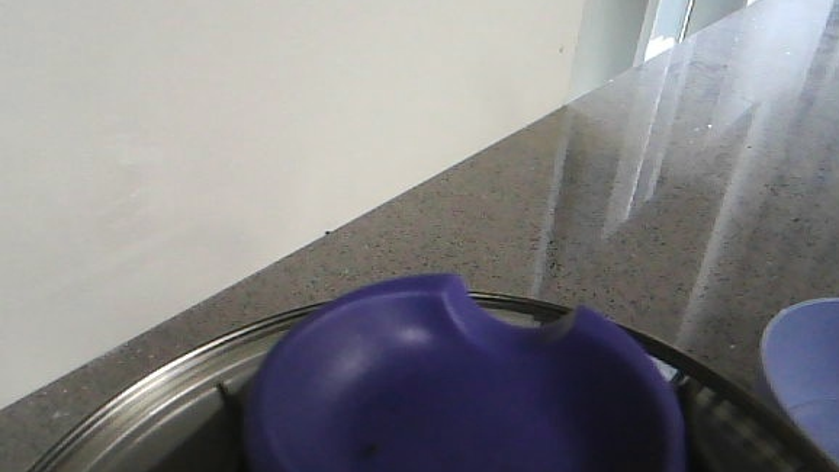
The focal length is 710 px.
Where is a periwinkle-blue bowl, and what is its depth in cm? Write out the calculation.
Position in the image: (446, 452)
Edges: (245, 433), (682, 441)
Apparent span = √((682 − 245)² + (441 − 433)²) = 437 px
Physical span ≈ 5.9 cm
Distance from the camera = focal length × physical span ÷ apparent span = 710 × 5.9 ÷ 437 = 9.6 cm
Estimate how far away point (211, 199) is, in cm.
39.2
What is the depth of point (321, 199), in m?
0.47
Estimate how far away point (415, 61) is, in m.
0.49
